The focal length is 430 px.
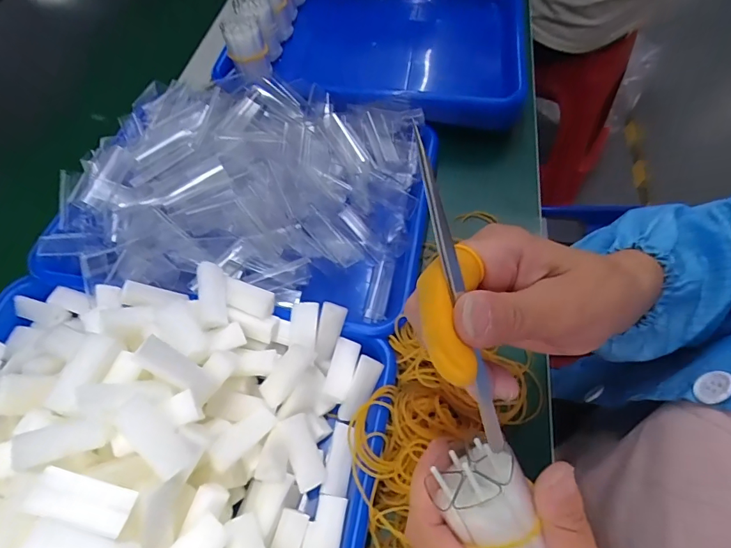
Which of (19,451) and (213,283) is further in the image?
(213,283)

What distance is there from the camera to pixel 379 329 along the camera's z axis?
0.325 m

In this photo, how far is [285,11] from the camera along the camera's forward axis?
0.523 metres

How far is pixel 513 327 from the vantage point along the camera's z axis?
0.166m

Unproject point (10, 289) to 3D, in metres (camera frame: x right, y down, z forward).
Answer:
(-0.295, 0.013, 0.357)

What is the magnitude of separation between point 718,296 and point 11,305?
1.695ft

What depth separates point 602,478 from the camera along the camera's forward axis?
29.9 centimetres

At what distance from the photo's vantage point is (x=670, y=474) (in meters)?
0.237

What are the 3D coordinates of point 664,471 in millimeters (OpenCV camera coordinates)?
(168, 111, 242)

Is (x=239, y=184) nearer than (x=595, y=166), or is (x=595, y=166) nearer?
(x=239, y=184)

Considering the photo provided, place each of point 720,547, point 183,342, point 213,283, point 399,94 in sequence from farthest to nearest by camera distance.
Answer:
1. point 399,94
2. point 213,283
3. point 183,342
4. point 720,547

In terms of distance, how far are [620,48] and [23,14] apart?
81.23 inches

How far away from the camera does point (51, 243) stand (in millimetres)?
372

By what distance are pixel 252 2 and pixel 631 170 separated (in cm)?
148.9

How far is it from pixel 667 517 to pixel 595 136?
129.1 cm

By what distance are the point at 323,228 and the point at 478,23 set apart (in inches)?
18.93

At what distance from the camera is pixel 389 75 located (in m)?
0.689

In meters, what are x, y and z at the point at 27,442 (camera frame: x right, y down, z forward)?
(-0.172, 0.086, 0.218)

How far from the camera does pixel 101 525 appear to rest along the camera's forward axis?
198mm

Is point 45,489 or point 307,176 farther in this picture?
point 307,176

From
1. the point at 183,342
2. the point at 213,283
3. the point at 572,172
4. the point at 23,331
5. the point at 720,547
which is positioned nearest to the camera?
the point at 720,547

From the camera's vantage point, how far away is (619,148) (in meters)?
1.410

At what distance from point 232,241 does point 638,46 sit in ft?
5.377
